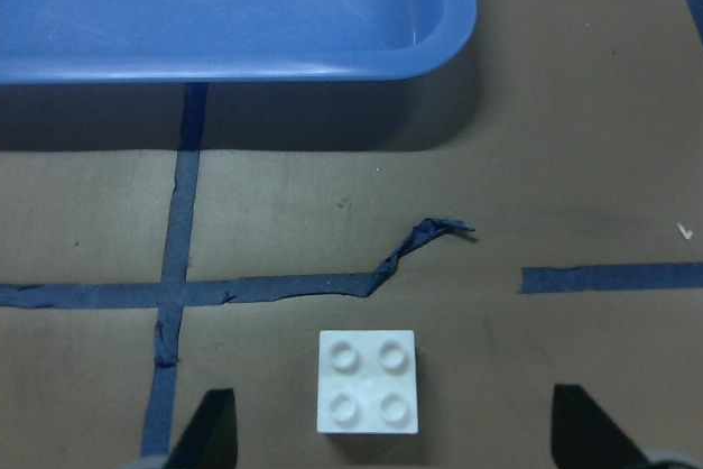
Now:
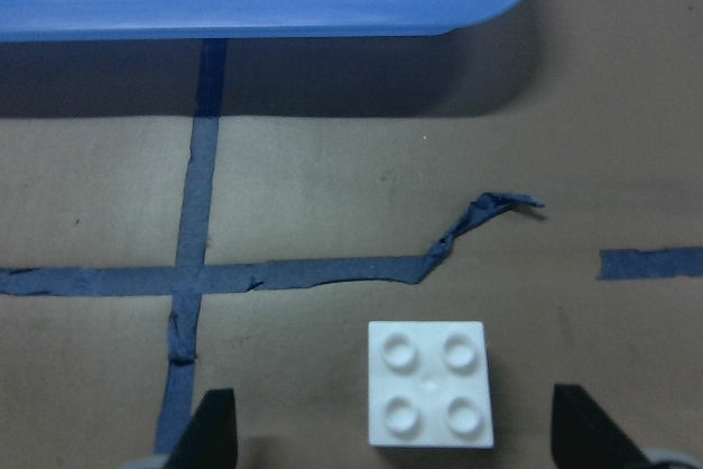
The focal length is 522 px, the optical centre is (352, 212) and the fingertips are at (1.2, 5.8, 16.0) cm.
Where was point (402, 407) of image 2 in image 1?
[345, 402]
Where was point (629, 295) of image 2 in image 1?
[544, 306]
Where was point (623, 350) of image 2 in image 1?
[537, 353]
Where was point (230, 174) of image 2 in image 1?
[209, 202]
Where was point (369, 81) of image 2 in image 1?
[331, 118]
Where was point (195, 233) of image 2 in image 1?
[178, 254]
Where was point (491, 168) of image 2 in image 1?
[433, 197]
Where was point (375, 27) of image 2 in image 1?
[333, 75]
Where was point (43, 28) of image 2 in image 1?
[47, 79]
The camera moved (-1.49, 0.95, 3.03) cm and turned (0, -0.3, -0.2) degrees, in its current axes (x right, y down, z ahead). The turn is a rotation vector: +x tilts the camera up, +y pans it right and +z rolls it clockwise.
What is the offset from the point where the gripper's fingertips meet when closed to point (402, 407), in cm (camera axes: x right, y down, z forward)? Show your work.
Same point in image 1: (345, 402)
Lens distortion: small
Without the rotation = (345, 402) rotated by (0, 0.3, 0.2) degrees = (347, 402)
Parallax in x = 347 - 402 = -55 px
Pixels from centre = 347 - 352 = -5 px
Depth = (focal length · move right - pixels from centre · move ahead) / parallax = (522 · (-1.49) - (-5) · 3.03) / (-55) = (-777.78 - (-15.15)) / (-55) = -762.63 / (-55) = 13.9 cm
Right of the camera = (x - centre x) · depth / focal length = (402 - 352) · 13.9 / 522 = 1.3 cm
Down from the camera = (y - centre y) · depth / focal length = (407 - 212) · 13.9 / 522 = 5.2 cm
From the fingertips = (right, down, depth) - fingertips = (1.3, 5.2, 13.9) - (1.2, 5.8, 16.0) = (0.1, -0.6, -2.1) cm
If I closed now, would that point be between the fingertips? yes
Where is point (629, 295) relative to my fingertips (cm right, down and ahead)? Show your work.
Same point in image 1: (544, 306)
Lens distortion: small
Without the rotation = (544, 306) rotated by (0, 0.3, 0.2) degrees = (547, 307)
Parallax in x = 547 - 629 = -82 px
Pixels from centre = 547 - 352 = 195 px
Depth = (focal length · move right - pixels from centre · move ahead) / parallax = (522 · (-1.49) - 195 · 3.03) / (-82) = (-777.78 - 590.85) / (-82) = -1368.63 / (-82) = 16.7 cm
Right of the camera = (x - centre x) · depth / focal length = (629 - 352) · 16.7 / 522 = 8.9 cm
Down from the camera = (y - centre y) · depth / focal length = (295 - 212) · 16.7 / 522 = 2.7 cm
From the fingertips = (right, down, depth) - fingertips = (8.9, 2.7, 16.7) - (1.2, 5.8, 16.0) = (7.7, -3.1, 0.7) cm
If I closed now, would that point be between the fingertips? no
